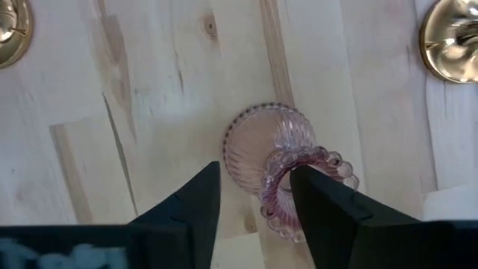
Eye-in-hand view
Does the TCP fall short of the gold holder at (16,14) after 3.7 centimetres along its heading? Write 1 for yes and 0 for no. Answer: 1
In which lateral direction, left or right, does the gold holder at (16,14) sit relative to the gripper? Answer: Left
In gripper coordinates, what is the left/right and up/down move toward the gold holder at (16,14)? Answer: Left: 15.6 centimetres, up: 7.3 centimetres
